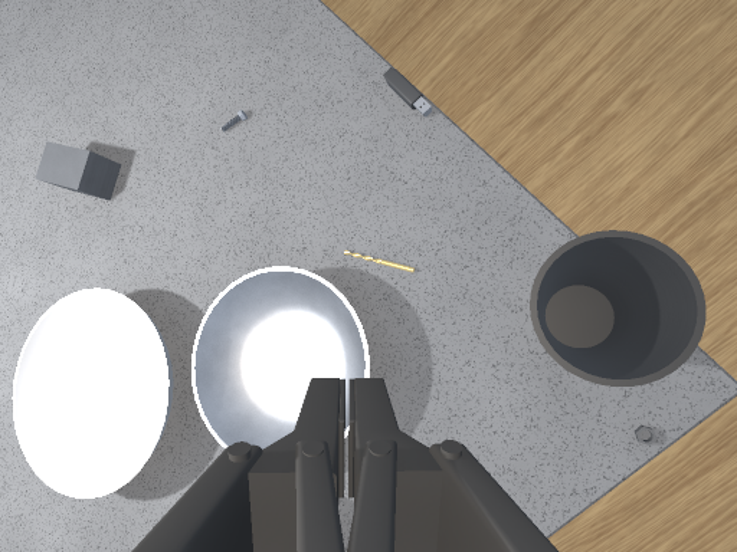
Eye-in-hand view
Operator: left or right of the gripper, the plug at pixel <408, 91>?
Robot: Confirmed: right.
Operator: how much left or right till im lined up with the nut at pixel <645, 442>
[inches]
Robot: Around 7.0 in to the right.
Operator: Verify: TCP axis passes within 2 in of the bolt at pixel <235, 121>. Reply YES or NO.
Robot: NO
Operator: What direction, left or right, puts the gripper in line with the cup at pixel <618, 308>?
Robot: Going by the photo, right.
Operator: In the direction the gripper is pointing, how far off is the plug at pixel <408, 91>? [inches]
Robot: About 9.7 in along the axis.
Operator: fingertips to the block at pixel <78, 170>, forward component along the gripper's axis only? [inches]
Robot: Something like 12.2 in.
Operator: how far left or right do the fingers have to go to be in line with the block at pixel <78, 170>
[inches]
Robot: About 9.6 in to the left, I think.
